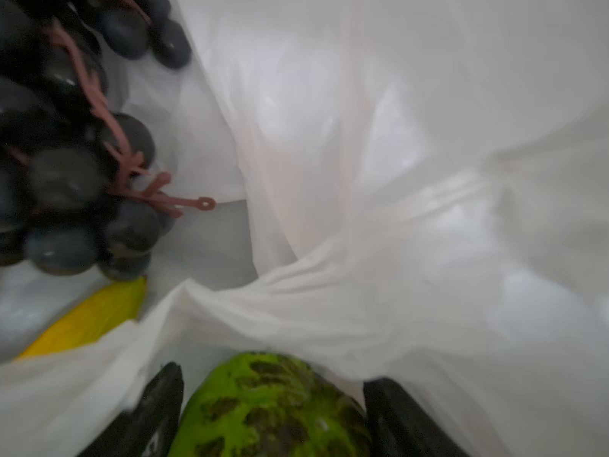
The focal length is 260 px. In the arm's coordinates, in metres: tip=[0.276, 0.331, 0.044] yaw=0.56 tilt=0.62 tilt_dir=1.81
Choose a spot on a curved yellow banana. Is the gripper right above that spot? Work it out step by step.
Curved yellow banana: at (111, 305)
Going straight down, the gripper lands at: (272, 374)
Gap right in the image ≈ -0.063 m
Gap up in the image ≈ 0.023 m
Image right, in the arm's axes = (cos(yaw), sin(yaw)) = (cos(0.56), sin(0.56)) = (0.847, 0.531)
Image up, in the arm's axes = (-sin(yaw), cos(yaw)) = (-0.531, 0.847)
Move = gap right * image right + gap up * image up = -0.063 * (0.847, 0.531) + 0.023 * (-0.531, 0.847) = (-0.066, -0.014) m
New position = tip + move = (0.276, 0.331) + (-0.066, -0.014) = (0.210, 0.317) m
Distance to move = sqrt((-0.066)^2 + (-0.014)^2) = 0.067 m
Lined up (within 0.02 m)? 0.067 >= 0.02, so no
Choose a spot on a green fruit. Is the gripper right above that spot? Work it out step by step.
Green fruit: at (264, 408)
Going straight down, the gripper lands at: (272, 374)
Gap right in the image ≈ -0.008 m
Gap up in the image ≈ 0.003 m
Image right, in the arm's axes = (cos(yaw), sin(yaw)) = (cos(0.56), sin(0.56)) = (0.847, 0.531)
Image up, in the arm's axes = (-sin(yaw), cos(yaw)) = (-0.531, 0.847)
Move = gap right * image right + gap up * image up = -0.008 * (0.847, 0.531) + 0.003 * (-0.531, 0.847) = (-0.008, -0.002) m
New position = tip + move = (0.276, 0.331) + (-0.008, -0.002) = (0.268, 0.329) m
Distance to move = sqrt((-0.008)^2 + (-0.002)^2) = 0.008 m
Lined up (within 0.02 m)? 0.008 < 0.02, so yes
